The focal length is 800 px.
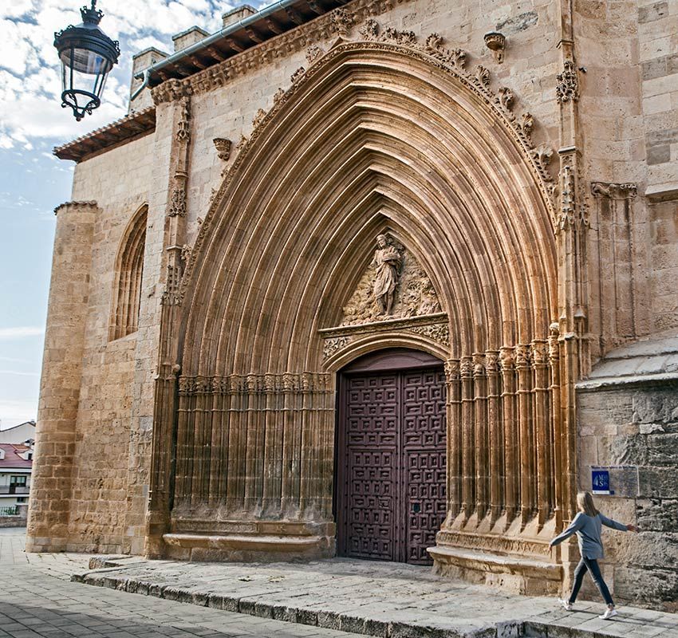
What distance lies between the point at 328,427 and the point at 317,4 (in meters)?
5.64

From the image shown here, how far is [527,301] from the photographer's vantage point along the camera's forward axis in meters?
8.52

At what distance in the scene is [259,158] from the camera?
37.1 feet

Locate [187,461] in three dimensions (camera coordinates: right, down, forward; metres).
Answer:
(-2.10, 1.97, 11.07)

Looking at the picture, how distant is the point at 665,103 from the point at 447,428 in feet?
13.7

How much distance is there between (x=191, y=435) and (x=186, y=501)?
902 millimetres

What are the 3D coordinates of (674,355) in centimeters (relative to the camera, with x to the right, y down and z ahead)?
(301, 33, 716)

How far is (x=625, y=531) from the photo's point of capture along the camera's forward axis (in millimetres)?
6777

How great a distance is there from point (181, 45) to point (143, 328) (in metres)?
4.96

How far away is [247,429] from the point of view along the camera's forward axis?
10.9 metres

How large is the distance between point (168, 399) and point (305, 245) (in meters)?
2.90

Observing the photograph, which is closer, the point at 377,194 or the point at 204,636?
the point at 204,636

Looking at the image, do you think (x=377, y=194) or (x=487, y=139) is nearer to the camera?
(x=487, y=139)

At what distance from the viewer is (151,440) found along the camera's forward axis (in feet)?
36.8

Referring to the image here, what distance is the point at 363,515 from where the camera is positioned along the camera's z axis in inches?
406

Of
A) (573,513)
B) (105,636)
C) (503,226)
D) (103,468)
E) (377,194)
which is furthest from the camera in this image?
(103,468)

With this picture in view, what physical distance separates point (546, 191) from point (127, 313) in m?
8.03

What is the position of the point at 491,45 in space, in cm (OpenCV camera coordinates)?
(171, -305, 891)

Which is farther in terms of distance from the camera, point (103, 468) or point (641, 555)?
point (103, 468)

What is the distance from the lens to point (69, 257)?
14.2m

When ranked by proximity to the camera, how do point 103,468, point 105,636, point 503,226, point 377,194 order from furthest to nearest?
1. point 103,468
2. point 377,194
3. point 503,226
4. point 105,636

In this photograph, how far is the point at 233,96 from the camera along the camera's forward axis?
11.8 metres

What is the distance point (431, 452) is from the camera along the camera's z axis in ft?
32.2
